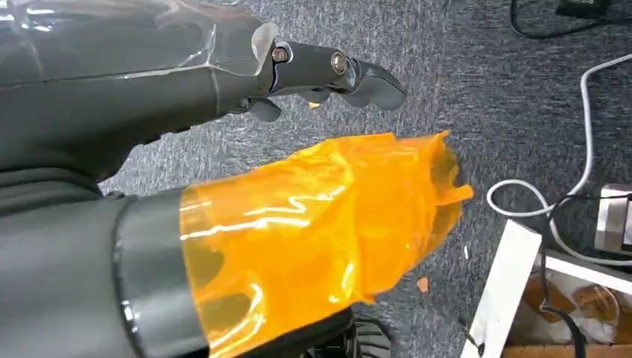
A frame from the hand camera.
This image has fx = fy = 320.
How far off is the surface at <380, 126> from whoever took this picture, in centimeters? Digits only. 67.5
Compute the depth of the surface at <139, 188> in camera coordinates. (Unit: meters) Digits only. 0.924
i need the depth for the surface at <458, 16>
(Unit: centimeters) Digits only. 62.0
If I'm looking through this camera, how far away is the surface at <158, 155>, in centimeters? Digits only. 90.1
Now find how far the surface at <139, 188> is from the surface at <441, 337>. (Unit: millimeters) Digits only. 871
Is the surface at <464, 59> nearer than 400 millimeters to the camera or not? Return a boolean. False
